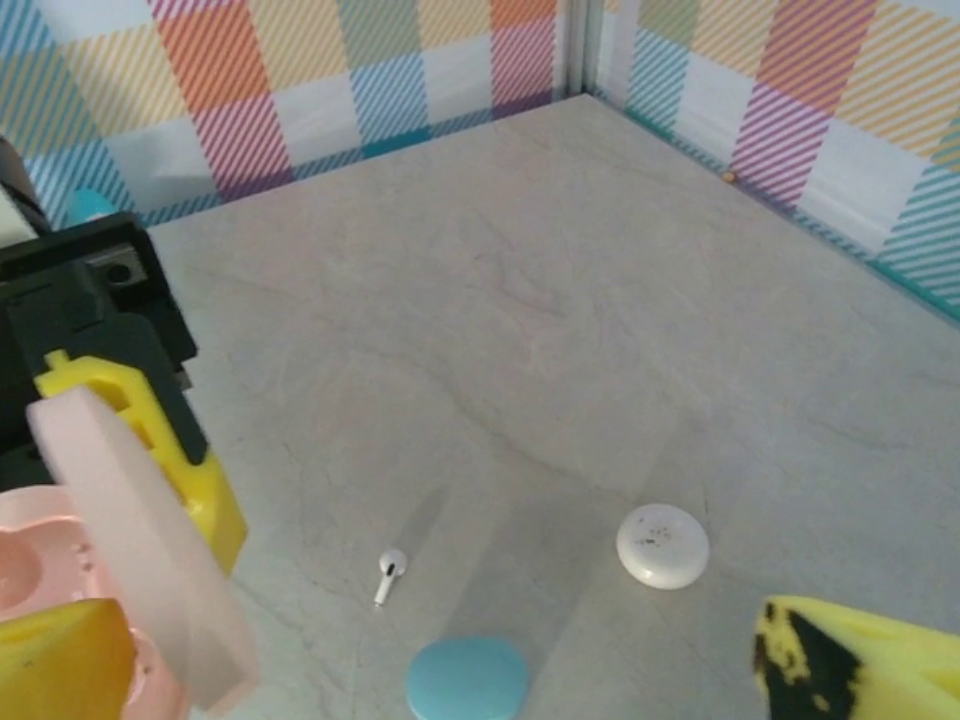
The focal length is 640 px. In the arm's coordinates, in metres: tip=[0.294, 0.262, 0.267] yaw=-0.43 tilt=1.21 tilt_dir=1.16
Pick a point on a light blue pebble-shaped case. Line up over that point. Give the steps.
Light blue pebble-shaped case: pixel (467, 683)
Where the gripper would land: below the picture
Gap right in the picture ≈ 0.003 m
Gap up in the picture ≈ 0.070 m
Picture right, in the arm's axes = (cos(yaw), sin(yaw)) = (cos(-0.43), sin(-0.43)) = (0.909, -0.417)
Picture up, in the arm's axes = (-sin(yaw), cos(yaw)) = (0.417, 0.909)
Move = gap right × picture right + gap up × picture up = 0.003 × (0.909, -0.417) + 0.070 × (0.417, 0.909) = (0.032, 0.062) m
Goal = tip + move = (0.294, 0.262) + (0.032, 0.062) = (0.326, 0.324) m
Distance to move = √(0.032² + 0.062²) = 0.070 m
Lined up before moving (within 0.02 m)? 0.070 ≥ 0.02, so no
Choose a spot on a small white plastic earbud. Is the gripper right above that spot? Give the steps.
Small white plastic earbud: pixel (390, 569)
Where the gripper would land: below the picture
Gap right in the picture ≈ -0.039 m
Gap up in the picture ≈ 0.137 m
Picture right, in the arm's axes = (cos(yaw), sin(yaw)) = (cos(-0.43), sin(-0.43)) = (0.909, -0.417)
Picture up, in the arm's axes = (-sin(yaw), cos(yaw)) = (0.417, 0.909)
Move = gap right × picture right + gap up × picture up = -0.039 × (0.909, -0.417) + 0.137 × (0.417, 0.909) = (0.022, 0.141) m
Goal = tip + move = (0.294, 0.262) + (0.022, 0.141) = (0.316, 0.403) m
Distance to move = √(0.022² + 0.141²) = 0.143 m
Lined up (within 0.02 m)? 0.143 ≥ 0.02, so no
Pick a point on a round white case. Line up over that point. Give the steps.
Round white case: pixel (663, 545)
Where the gripper would land: below the picture
Gap right in the picture ≈ 0.113 m
Gap up in the picture ≈ 0.140 m
Picture right, in the arm's axes = (cos(yaw), sin(yaw)) = (cos(-0.43), sin(-0.43)) = (0.909, -0.417)
Picture up, in the arm's axes = (-sin(yaw), cos(yaw)) = (0.417, 0.909)
Move = gap right × picture right + gap up × picture up = 0.113 × (0.909, -0.417) + 0.140 × (0.417, 0.909) = (0.161, 0.080) m
Goal = tip + move = (0.294, 0.262) + (0.161, 0.080) = (0.455, 0.342) m
Distance to move = √(0.161² + 0.080²) = 0.180 m
Lined up before moving (within 0.02 m)? 0.180 ≥ 0.02, so no
